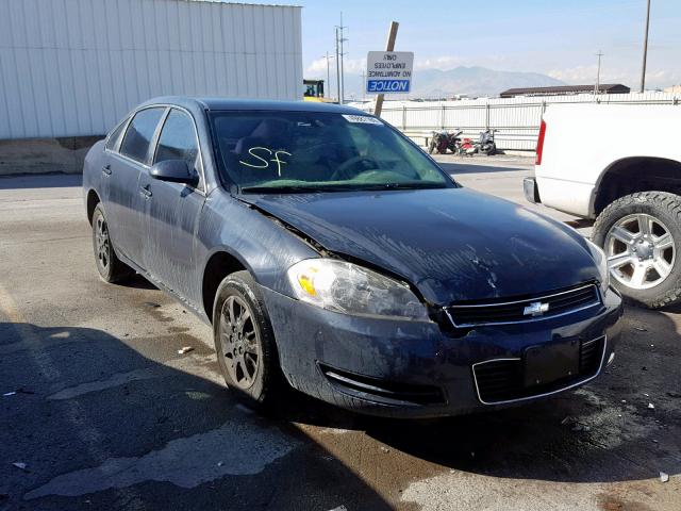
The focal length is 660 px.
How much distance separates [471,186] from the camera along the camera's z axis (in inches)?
605

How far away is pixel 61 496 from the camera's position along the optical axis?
2738 millimetres

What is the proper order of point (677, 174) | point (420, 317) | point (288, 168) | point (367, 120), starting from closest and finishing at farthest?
point (420, 317) → point (288, 168) → point (367, 120) → point (677, 174)

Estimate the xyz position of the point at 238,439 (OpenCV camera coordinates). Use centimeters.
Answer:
(-50, 90, 323)

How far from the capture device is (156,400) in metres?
3.65

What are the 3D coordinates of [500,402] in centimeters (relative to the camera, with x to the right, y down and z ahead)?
(69, 64, 284)

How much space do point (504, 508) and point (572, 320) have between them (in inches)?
34.6

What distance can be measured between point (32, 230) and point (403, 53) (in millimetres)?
6549

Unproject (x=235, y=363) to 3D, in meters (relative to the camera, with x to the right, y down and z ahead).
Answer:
(-0.57, 0.59, 3.58)

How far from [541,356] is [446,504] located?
0.75 m

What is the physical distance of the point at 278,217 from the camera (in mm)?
3336

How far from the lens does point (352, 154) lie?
4352 mm

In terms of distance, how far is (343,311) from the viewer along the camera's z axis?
2.86m

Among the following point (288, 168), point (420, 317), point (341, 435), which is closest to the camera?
point (420, 317)

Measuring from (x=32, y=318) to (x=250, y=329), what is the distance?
2534 millimetres

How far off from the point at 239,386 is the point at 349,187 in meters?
1.35

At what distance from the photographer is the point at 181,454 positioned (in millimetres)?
3094

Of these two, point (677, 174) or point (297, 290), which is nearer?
point (297, 290)

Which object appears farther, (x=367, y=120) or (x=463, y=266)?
(x=367, y=120)

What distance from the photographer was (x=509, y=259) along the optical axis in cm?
305

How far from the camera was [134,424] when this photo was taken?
11.1ft

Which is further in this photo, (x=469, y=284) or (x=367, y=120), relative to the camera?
(x=367, y=120)

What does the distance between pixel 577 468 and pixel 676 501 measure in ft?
1.36
